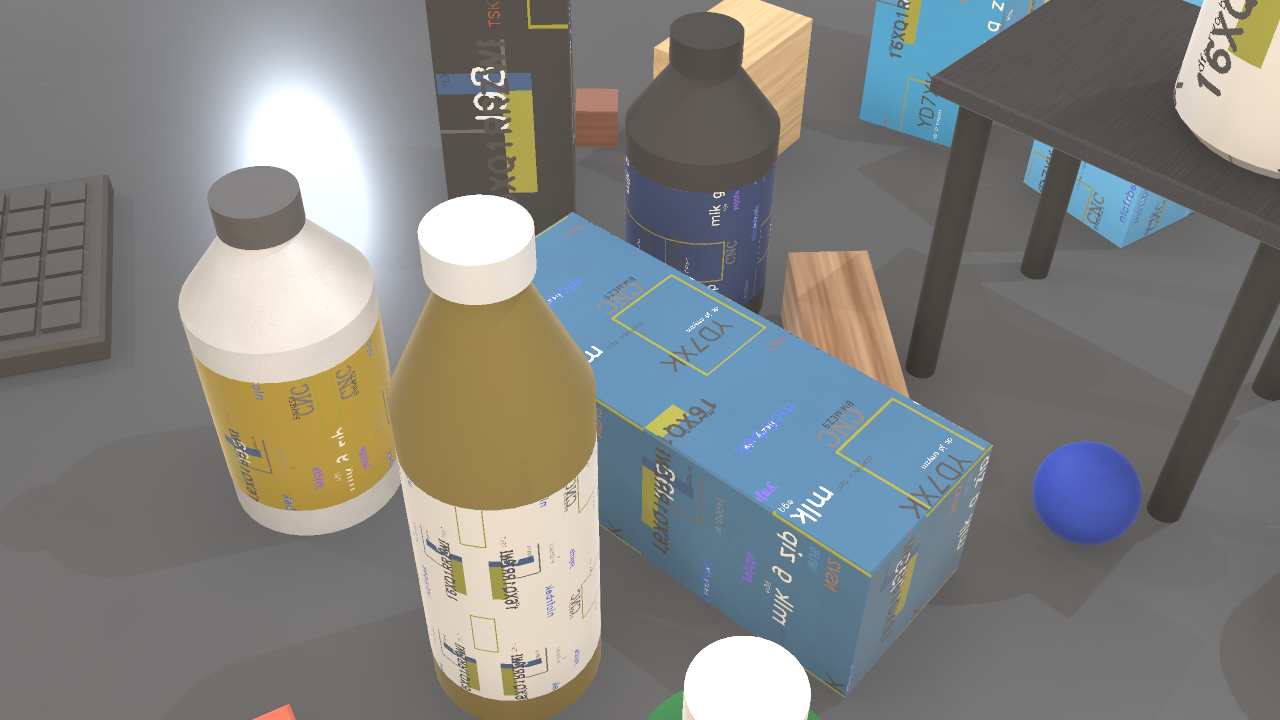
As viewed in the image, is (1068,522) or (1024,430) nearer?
(1068,522)

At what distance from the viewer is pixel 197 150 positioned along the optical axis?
689mm

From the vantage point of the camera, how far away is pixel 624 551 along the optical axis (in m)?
0.49

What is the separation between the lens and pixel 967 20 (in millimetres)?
646

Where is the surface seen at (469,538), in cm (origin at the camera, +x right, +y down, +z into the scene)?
(-4.9, 5.2, 37.0)

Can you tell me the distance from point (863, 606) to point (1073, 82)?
20.8cm

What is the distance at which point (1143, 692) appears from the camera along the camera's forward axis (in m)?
0.45

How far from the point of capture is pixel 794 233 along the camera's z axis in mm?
640

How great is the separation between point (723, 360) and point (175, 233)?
317 millimetres

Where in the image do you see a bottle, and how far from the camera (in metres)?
(704,162), 0.516 metres

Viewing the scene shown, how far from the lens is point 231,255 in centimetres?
43.0

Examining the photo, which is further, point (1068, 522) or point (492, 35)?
point (492, 35)

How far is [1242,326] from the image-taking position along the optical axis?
1.433 ft

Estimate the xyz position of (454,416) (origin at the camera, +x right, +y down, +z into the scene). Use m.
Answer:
(-0.050, 0.015, 0.344)

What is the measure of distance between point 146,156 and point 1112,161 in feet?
1.62

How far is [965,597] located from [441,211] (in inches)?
10.22

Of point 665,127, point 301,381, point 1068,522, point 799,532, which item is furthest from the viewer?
point 665,127

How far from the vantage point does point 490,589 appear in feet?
1.27
